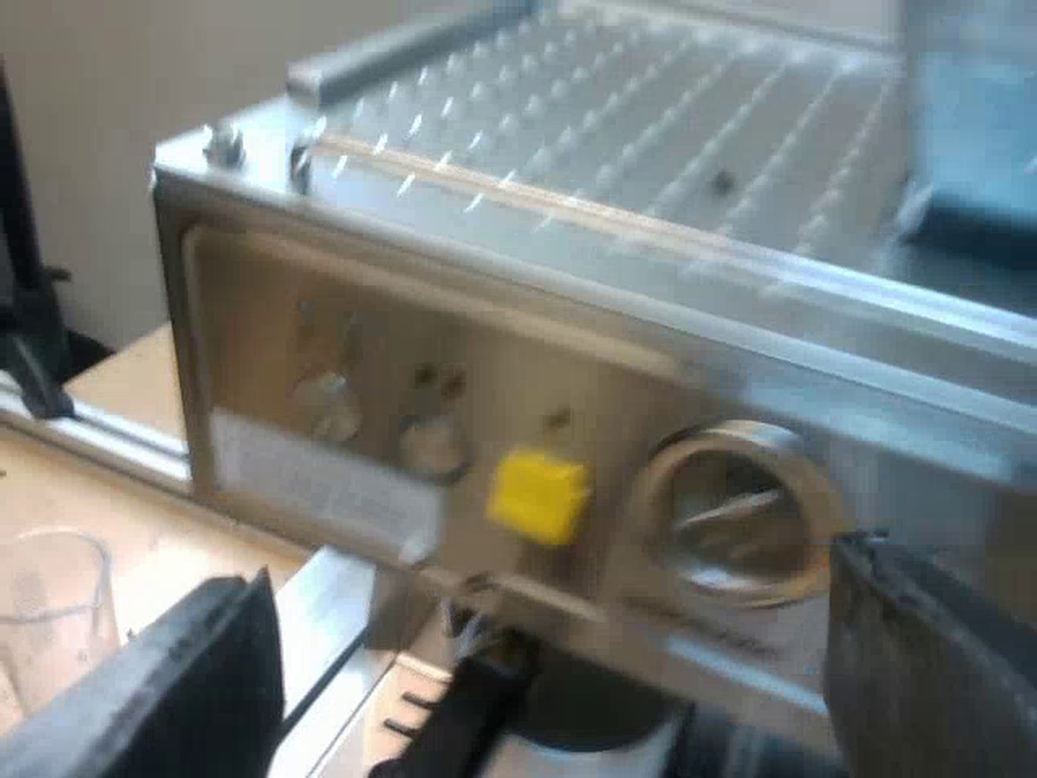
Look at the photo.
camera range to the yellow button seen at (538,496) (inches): 9.3
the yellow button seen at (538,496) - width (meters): 0.024
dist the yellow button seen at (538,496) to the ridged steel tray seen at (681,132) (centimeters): 13.5
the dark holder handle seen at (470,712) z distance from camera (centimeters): 29.1
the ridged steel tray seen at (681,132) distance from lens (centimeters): 30.6
